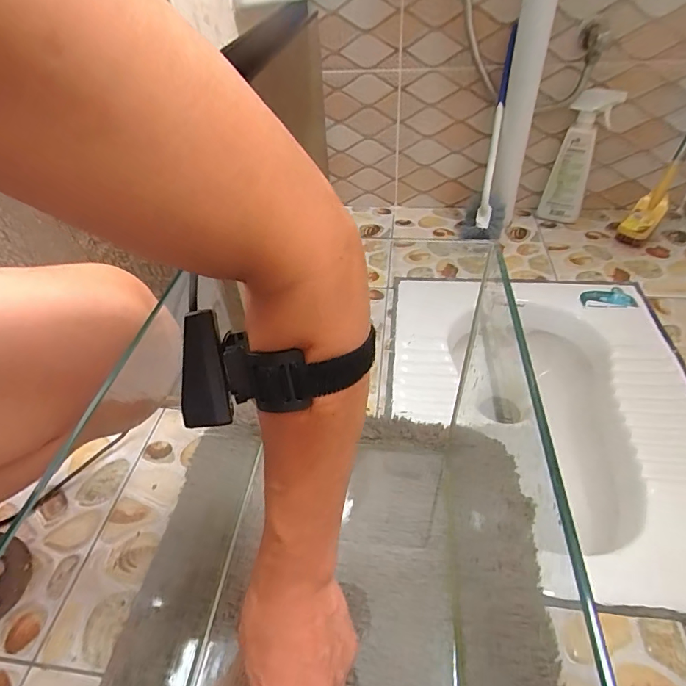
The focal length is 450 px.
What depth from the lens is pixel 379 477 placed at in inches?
20.78

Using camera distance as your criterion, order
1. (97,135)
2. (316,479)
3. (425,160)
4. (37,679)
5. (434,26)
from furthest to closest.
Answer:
(425,160) > (434,26) > (37,679) > (316,479) > (97,135)

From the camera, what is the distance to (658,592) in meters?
0.438

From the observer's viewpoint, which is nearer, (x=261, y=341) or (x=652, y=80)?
(x=261, y=341)

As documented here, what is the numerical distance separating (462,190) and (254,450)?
0.720m

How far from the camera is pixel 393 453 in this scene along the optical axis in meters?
0.553

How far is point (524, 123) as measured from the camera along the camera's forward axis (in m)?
0.830

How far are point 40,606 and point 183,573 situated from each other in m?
0.142

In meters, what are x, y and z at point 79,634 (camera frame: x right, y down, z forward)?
(-0.253, 0.281, 0.429)

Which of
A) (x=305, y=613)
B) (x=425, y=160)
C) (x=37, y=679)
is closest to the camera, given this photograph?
(x=305, y=613)

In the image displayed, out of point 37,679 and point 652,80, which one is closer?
point 37,679

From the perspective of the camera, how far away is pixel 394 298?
31.30 inches

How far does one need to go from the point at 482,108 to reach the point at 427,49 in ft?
0.485

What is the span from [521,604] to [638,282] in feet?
2.000

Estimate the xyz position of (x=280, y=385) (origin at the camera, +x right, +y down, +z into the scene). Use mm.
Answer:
(-34, 23, 245)

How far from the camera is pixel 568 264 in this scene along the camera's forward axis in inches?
32.66

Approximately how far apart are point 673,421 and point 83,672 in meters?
0.718

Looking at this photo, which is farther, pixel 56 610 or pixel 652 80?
pixel 652 80

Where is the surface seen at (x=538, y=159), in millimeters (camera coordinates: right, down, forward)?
(395, -372, 904)

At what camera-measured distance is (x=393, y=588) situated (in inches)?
17.43

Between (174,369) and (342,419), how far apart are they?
0.421 metres

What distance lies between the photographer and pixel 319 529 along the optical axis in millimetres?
294

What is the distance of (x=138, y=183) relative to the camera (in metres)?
0.158
